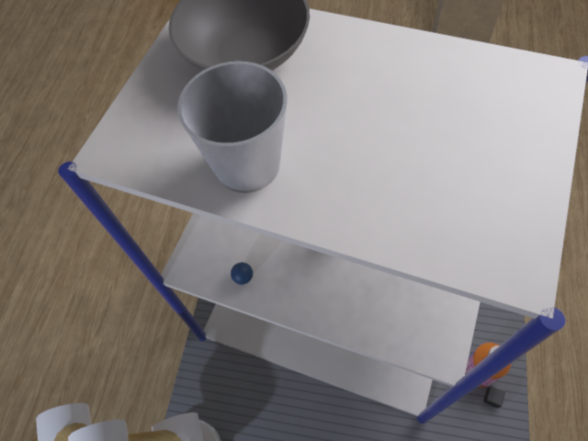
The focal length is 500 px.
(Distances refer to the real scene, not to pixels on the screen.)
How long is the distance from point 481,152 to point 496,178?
3.1cm

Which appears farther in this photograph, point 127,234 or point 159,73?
point 127,234

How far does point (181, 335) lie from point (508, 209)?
4.822 ft

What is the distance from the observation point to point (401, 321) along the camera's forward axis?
701 millimetres

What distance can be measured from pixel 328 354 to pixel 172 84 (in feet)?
2.090

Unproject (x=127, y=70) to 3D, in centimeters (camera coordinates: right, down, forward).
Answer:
(-79.0, -71.1, 235.5)

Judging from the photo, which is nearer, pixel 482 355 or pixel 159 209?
pixel 482 355

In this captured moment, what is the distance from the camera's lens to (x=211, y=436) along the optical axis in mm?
899

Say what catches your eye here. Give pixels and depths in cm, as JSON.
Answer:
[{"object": "cup", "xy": [235, 118], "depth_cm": 46.5}, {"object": "ball", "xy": [242, 273], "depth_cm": 71.5}, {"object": "block", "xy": [493, 397], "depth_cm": 91.2}, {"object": "bowl", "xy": [238, 30], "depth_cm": 56.2}]

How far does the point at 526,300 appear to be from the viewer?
400mm

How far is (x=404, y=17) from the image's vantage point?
2.409m

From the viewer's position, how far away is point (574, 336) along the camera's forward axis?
5.417 ft

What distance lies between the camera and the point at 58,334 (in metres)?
1.755

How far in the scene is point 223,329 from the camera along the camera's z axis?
40.05 inches

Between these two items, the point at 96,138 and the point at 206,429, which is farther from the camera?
the point at 206,429

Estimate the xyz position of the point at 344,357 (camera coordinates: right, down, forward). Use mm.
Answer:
(99, 268, 976)

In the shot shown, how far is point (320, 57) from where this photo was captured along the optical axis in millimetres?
540

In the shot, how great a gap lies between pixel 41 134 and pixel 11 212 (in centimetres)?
39.7
